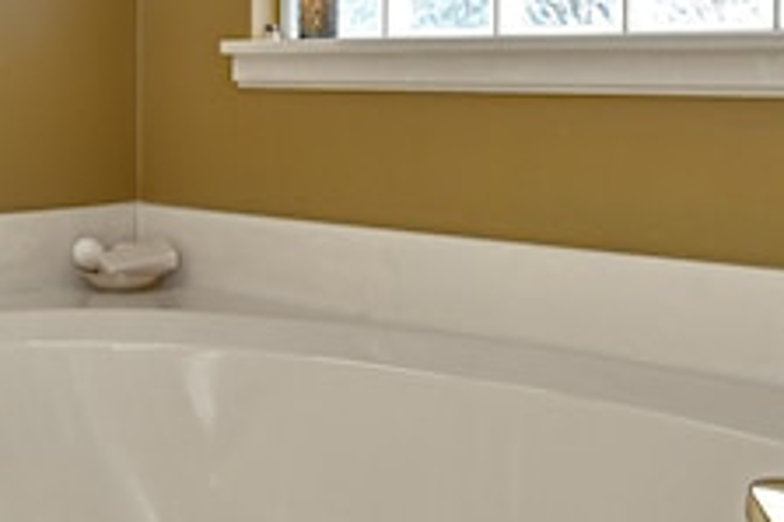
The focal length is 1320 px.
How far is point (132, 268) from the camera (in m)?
2.223
